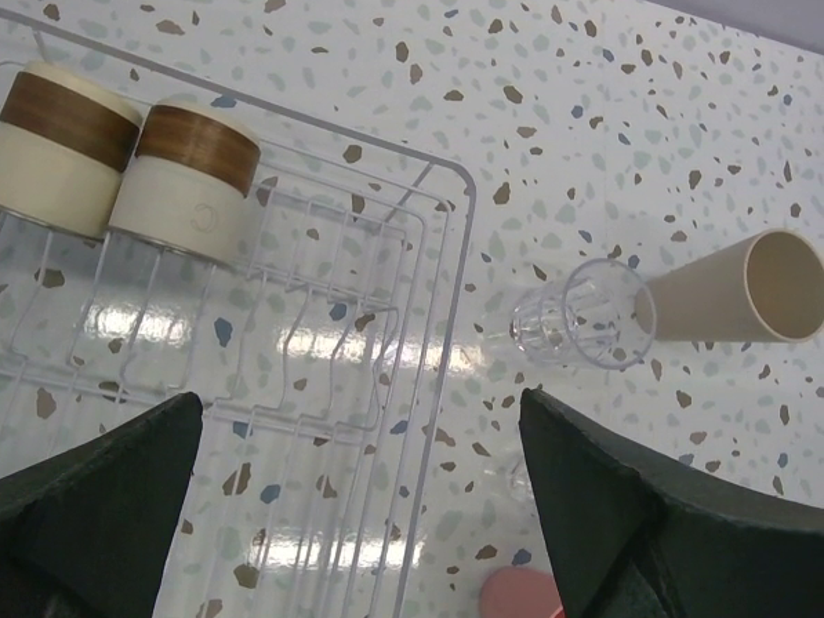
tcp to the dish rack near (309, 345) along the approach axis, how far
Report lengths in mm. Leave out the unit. 177
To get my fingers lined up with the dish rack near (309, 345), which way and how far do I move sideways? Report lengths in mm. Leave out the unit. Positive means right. -53
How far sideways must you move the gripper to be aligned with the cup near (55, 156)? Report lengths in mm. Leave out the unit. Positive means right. -172
